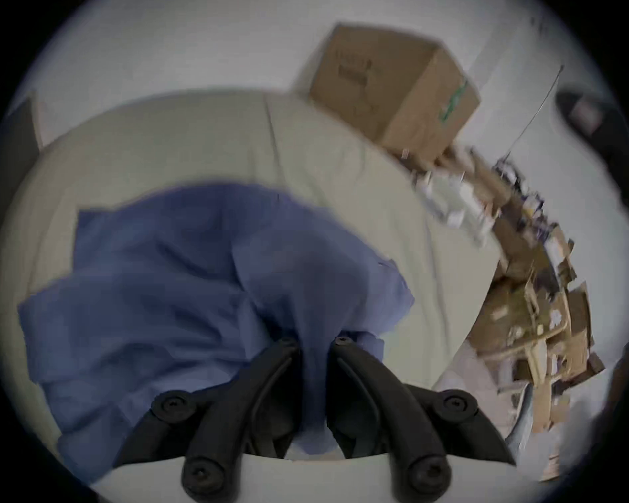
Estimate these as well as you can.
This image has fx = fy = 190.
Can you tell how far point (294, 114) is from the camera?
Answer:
Roughly 0.47 m
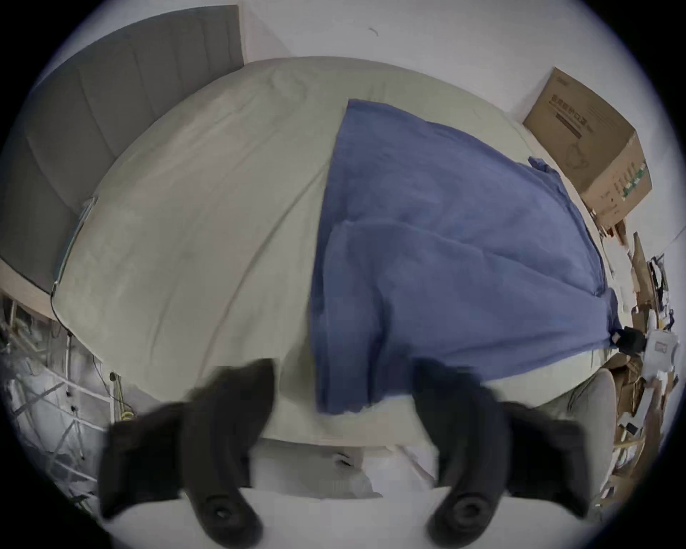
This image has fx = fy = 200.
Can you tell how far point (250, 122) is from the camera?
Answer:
Roughly 0.22 m
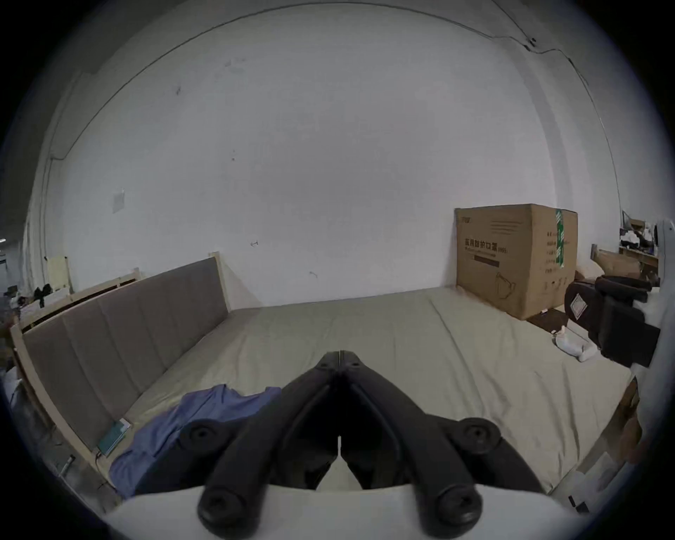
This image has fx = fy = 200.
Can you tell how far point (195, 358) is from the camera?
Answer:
Roughly 0.63 m
